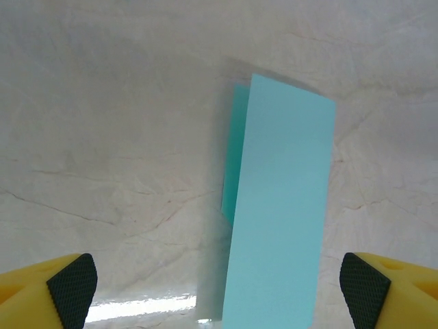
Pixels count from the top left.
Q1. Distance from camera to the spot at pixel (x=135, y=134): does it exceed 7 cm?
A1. yes

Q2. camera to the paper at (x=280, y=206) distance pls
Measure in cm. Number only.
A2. 21.3

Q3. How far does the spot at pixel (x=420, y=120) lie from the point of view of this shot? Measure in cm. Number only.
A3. 31.4

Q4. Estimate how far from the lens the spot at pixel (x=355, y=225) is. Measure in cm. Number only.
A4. 26.8

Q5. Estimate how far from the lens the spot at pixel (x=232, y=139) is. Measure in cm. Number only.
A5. 20.7

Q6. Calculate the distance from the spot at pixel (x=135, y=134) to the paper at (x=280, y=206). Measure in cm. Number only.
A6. 12.3

